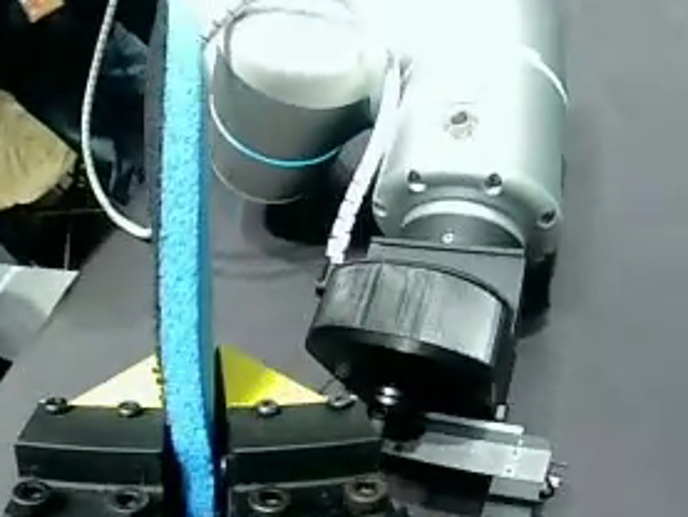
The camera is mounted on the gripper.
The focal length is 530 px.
Prompt: Which one is more distant from the lens: point (x=398, y=456) or point (x=458, y=58)? Answer in a sentence.
Response: In terms of distance to the camera, between point (x=398, y=456) and point (x=458, y=58) the larger belongs to point (x=458, y=58).

Prompt: What's the spatial distance between point (x=190, y=339) and point (x=473, y=6) in m? Tell me briefly.
Response: The straight-line distance between point (x=190, y=339) and point (x=473, y=6) is 0.238 metres.

Prompt: What's the depth to point (x=574, y=453) in m? Answer in a sentence.
Response: From the viewpoint of this photo, point (x=574, y=453) is 0.235 metres away.

Prompt: From this vantage point, how far off is point (x=190, y=339) in m? Tell me briefly.
Response: The camera sees point (x=190, y=339) at a depth of 0.090 metres.

Prompt: Need depth of point (x=515, y=185) from the camera. (in m) Tell me briefly.
Response: The photo places point (x=515, y=185) at a depth of 0.216 metres.

Prompt: What depth would a depth sensor at the camera report for point (x=473, y=6) in m? Tell me briefly.
Response: Point (x=473, y=6) lies at roughly 0.252 metres from the camera.

Prompt: From this vantage point, how far off is point (x=207, y=446) in m? Tell me briefly.
Response: The camera sees point (x=207, y=446) at a depth of 0.091 metres.

